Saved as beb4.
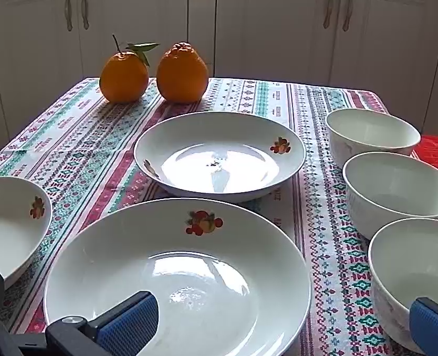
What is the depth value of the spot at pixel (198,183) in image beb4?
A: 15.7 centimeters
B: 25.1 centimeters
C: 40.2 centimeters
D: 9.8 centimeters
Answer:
C
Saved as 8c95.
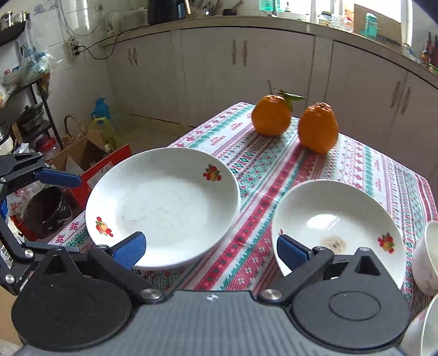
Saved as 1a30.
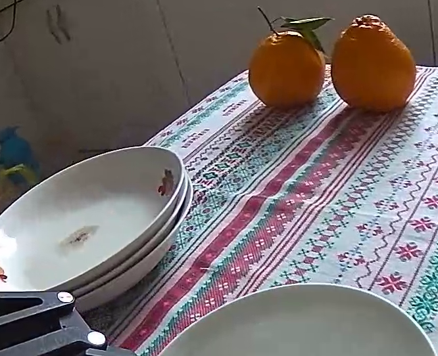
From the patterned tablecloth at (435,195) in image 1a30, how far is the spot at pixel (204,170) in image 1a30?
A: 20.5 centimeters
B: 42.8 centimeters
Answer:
A
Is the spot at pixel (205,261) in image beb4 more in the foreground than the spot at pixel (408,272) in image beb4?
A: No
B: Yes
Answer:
A
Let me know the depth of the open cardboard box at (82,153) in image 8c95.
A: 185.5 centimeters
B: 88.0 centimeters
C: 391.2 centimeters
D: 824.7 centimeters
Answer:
B
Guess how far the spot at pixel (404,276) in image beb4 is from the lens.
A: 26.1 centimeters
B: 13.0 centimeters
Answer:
A
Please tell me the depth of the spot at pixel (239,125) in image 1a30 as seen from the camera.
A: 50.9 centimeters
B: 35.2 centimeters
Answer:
A
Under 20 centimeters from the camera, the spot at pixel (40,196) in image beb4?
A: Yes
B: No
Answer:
B
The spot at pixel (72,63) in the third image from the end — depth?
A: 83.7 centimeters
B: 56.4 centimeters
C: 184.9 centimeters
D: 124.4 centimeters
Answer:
D
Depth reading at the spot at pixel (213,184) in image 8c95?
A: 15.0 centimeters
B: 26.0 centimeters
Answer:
B
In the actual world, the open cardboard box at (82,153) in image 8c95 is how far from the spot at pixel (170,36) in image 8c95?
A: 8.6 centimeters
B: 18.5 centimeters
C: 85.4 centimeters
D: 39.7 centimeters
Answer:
C
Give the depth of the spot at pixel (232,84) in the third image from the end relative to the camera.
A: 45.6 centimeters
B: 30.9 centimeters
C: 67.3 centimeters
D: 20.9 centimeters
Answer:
C
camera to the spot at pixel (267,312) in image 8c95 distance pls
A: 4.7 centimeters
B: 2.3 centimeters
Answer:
A
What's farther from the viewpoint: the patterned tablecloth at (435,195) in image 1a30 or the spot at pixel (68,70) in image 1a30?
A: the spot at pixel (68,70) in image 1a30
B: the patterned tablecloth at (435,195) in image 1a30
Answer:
A
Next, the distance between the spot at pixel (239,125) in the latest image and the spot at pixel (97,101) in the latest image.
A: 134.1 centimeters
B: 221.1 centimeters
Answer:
A
